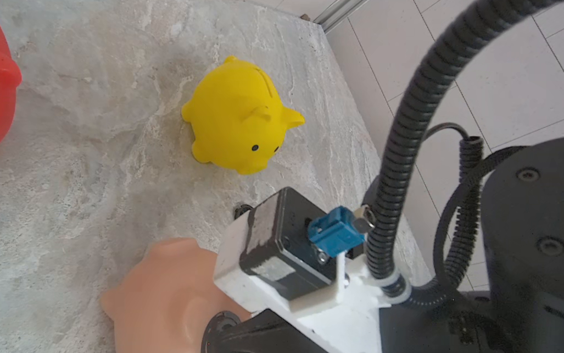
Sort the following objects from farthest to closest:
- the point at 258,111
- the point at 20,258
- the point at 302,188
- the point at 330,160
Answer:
the point at 330,160, the point at 302,188, the point at 258,111, the point at 20,258

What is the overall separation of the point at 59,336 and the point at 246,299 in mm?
175

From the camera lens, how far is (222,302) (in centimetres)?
25.6

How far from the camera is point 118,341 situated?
0.25 metres

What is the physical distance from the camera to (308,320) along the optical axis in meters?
0.17

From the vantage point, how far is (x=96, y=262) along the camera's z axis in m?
0.29

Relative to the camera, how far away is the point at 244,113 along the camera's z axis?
1.201 ft

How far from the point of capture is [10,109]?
0.21m

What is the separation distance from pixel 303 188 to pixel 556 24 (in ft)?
1.59

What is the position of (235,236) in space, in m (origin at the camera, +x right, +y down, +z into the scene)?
(-0.023, 0.026, 0.174)

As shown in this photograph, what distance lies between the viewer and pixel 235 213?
1.399 ft

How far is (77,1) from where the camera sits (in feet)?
1.17

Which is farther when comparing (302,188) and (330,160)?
(330,160)

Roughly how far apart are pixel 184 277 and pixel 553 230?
199mm

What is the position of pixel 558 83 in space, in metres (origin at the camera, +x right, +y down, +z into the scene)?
(0.432, -0.142, 0.681)

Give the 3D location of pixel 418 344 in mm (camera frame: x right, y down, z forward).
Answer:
(62, 74, 192)

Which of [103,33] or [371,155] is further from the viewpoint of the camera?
[371,155]

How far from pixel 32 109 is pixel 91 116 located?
0.05 m

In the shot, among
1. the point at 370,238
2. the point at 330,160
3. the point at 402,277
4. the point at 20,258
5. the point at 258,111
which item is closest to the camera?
the point at 370,238

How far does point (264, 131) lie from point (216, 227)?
0.11m

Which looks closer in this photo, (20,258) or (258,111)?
(20,258)

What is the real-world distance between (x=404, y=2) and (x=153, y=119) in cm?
61.7

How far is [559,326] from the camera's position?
0.15 metres
